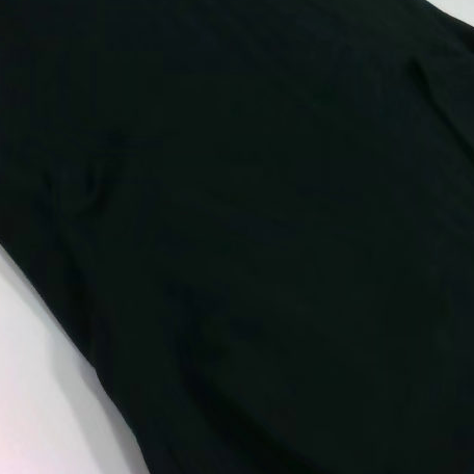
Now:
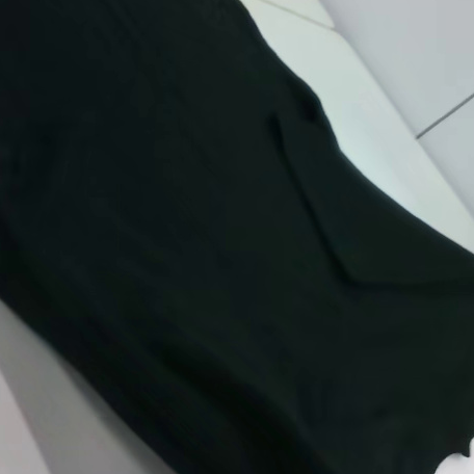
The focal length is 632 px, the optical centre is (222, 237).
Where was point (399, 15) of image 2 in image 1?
out of view
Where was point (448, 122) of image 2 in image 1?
out of view
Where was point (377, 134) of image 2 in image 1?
out of view
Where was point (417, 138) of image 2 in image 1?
out of view
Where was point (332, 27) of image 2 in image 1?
out of view
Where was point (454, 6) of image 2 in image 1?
out of view
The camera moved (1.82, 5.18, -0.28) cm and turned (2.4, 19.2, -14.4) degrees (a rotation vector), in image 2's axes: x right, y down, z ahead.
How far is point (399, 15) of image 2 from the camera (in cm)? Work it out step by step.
In image 1: out of view, so can't triangulate
Depth by eye ≈ 91.9 cm
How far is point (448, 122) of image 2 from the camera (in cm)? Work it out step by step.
In image 1: out of view, so can't triangulate
Depth by eye ≈ 90.6 cm
